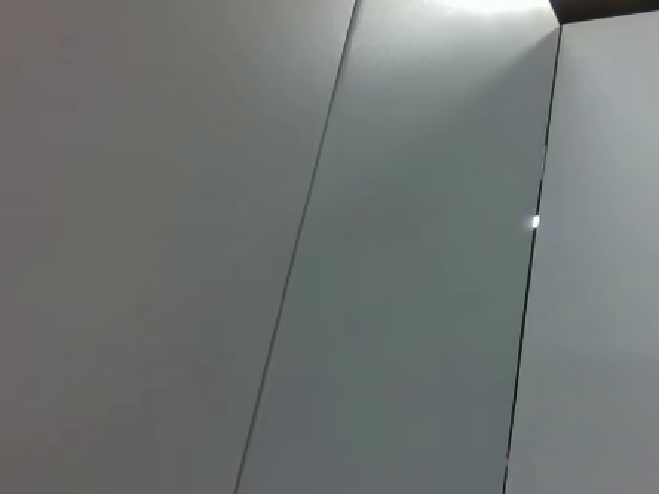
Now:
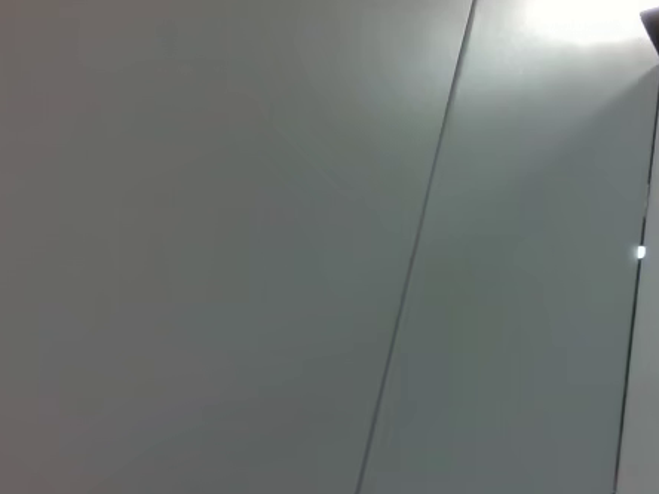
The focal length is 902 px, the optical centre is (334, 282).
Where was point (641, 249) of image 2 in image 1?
[536, 219]
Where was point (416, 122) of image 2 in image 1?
[303, 74]
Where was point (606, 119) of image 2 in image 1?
[504, 82]
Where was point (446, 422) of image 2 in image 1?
[332, 392]
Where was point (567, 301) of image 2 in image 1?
[462, 268]
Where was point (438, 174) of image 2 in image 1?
[327, 131]
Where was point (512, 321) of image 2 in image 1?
[405, 287]
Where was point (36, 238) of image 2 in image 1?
out of view
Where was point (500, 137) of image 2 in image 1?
[394, 95]
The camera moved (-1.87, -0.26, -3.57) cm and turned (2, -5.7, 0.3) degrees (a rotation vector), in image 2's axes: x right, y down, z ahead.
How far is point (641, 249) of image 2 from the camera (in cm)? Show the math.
Same point in image 1: (536, 219)
Lens distortion: small
With the camera's turn undone = (536, 219) rotated by (-2, 5.7, -0.3) degrees = (632, 248)
Shift in x = 632 - 641 = -9 px, too small to triangulate
Estimated depth ≈ 96.4 cm
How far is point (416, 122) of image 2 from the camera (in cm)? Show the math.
Same point in image 1: (303, 74)
Lens distortion: small
With the camera's turn undone = (303, 74) rotated by (-2, 5.7, -0.3) degrees = (392, 107)
Shift in x = 392 - 416 = -24 px
Pixels from centre = 392 - 334 = 58 px
Depth = (focal length × move right - pixels from centre × move ahead) / shift = (902 × (-1.87) - 58 × (-3.57)) / (-24) = (-1686.74 - (-207.06)) / (-24) = -1479.68 / (-24) = 61.7 cm
